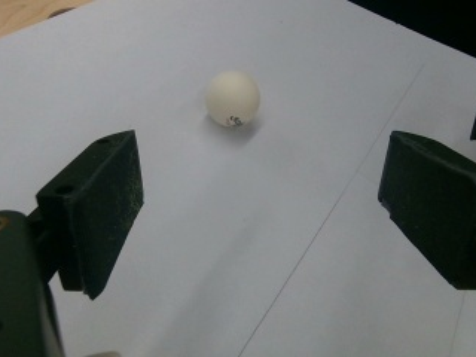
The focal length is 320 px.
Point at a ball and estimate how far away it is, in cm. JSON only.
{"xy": [232, 97], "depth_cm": 21.7}
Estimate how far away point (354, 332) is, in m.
0.172
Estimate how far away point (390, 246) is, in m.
0.207
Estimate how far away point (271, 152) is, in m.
0.238
